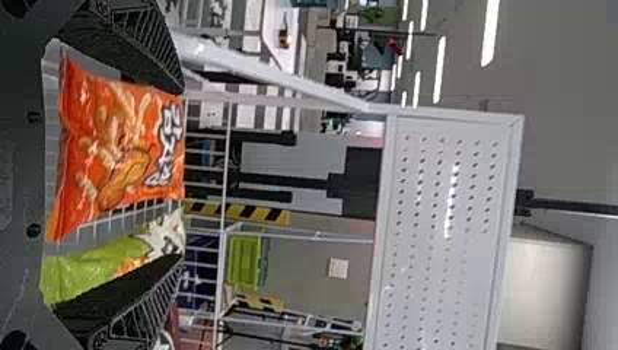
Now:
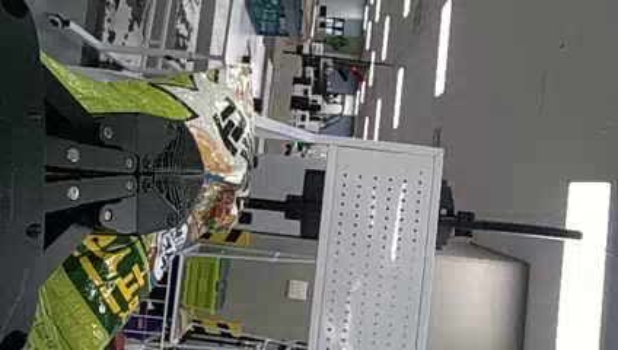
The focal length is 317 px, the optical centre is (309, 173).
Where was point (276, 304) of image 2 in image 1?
[317, 281]
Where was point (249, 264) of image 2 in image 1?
[290, 243]
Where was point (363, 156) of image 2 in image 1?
[426, 126]
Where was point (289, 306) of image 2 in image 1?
[329, 284]
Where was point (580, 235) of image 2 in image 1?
out of view
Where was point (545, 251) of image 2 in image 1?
[610, 233]
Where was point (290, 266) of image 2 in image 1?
[331, 244]
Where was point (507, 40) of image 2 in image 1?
out of view
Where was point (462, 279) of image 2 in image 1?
[514, 260]
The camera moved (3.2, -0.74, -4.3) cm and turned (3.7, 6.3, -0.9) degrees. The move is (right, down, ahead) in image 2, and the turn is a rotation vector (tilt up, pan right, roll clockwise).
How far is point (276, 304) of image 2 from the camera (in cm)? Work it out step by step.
Same point in image 1: (317, 281)
Lens distortion: small
With the camera's turn undone = (317, 281) rotated by (-3.7, -6.3, 0.9) degrees = (280, 305)
Disparity in x = 280 - 276 = 4 px, too small to triangulate
Depth ≈ 217.8 cm
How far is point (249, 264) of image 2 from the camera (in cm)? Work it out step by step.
Same point in image 1: (290, 243)
Lens distortion: small
With the camera's turn undone = (290, 243) rotated by (-3.7, -6.3, 0.9) degrees = (253, 265)
Disparity in x = 253 - 249 = 4 px, too small to triangulate
Depth ≈ 220.8 cm
